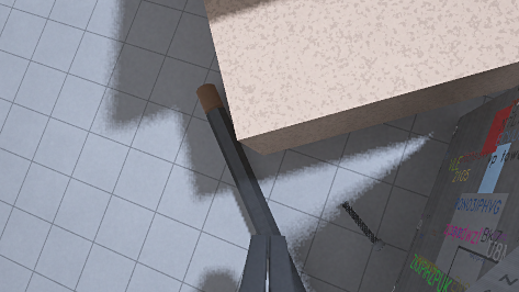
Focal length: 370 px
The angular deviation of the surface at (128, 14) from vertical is 90 deg.
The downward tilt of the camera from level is 78 deg.
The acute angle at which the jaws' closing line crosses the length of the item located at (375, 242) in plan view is 50 deg.
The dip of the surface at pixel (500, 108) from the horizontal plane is 90 deg.
